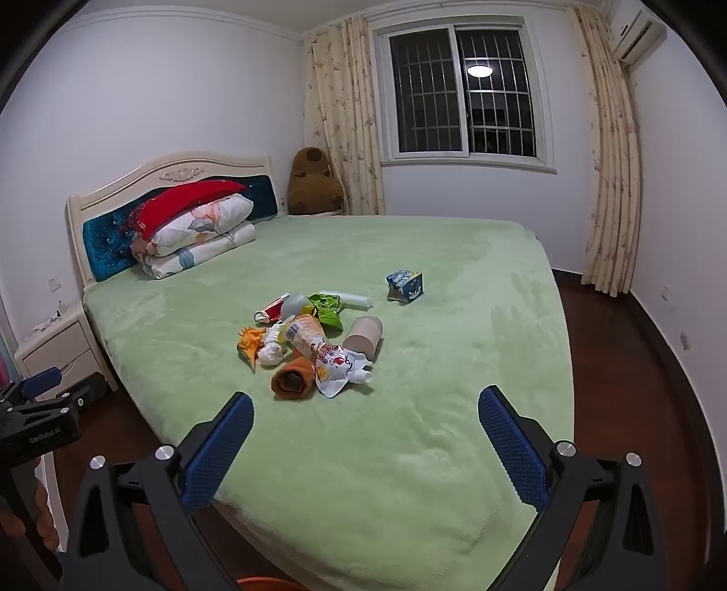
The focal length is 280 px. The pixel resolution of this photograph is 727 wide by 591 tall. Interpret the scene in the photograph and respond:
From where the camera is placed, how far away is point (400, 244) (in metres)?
1.027

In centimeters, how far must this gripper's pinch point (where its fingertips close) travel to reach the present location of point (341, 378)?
22.4

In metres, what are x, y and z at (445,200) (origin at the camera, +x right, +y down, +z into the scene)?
(0.682, -0.977, 2.177)

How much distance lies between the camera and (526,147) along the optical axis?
1797mm

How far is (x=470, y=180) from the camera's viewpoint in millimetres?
2001

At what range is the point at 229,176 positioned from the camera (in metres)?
1.820

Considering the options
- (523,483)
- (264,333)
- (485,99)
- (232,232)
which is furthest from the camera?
(485,99)

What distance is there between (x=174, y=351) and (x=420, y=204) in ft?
7.505

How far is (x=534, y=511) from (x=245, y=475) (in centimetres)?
28.3

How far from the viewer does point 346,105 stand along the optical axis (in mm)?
2036

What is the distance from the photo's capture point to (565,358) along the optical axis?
35.8cm

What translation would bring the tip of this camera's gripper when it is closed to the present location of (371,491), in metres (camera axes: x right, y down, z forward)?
(0.004, 0.122, 0.087)

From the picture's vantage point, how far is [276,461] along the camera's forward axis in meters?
0.248

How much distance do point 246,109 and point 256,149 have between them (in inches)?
16.01

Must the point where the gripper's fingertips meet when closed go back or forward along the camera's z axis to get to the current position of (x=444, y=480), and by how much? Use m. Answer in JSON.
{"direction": "forward", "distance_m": 0.091}

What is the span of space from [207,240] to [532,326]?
1446 millimetres

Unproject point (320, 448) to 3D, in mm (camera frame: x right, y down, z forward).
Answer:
(-47, 136, 264)

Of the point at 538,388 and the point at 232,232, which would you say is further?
the point at 232,232

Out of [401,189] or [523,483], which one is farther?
[401,189]

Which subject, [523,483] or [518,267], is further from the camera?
[518,267]

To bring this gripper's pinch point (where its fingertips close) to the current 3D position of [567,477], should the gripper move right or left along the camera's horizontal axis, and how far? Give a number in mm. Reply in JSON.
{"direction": "right", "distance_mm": 53}

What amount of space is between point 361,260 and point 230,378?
605mm

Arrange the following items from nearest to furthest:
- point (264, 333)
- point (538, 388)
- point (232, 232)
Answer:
point (538, 388), point (264, 333), point (232, 232)

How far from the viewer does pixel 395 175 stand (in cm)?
229.5

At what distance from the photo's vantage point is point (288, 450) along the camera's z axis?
0.261m

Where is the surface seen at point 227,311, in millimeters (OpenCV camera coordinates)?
(-334, -11, 621)

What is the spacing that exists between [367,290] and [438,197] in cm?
192.1
